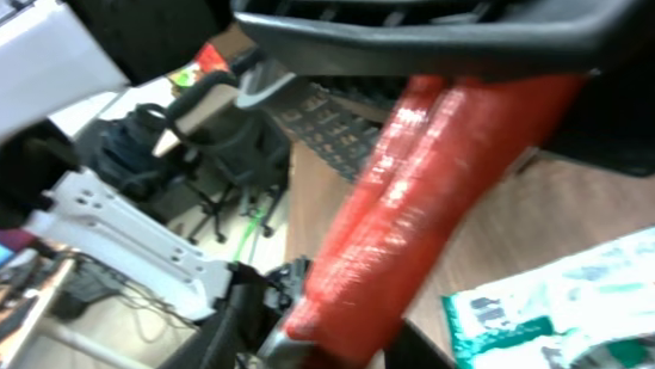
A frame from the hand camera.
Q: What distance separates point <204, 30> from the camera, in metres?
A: approximately 0.18m
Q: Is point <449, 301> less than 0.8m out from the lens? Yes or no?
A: yes
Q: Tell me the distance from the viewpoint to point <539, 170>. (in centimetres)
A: approximately 49cm
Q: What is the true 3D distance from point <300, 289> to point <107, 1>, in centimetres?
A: approximately 47cm
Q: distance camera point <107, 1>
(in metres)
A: approximately 0.17m
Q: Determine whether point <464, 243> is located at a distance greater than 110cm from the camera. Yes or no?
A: no
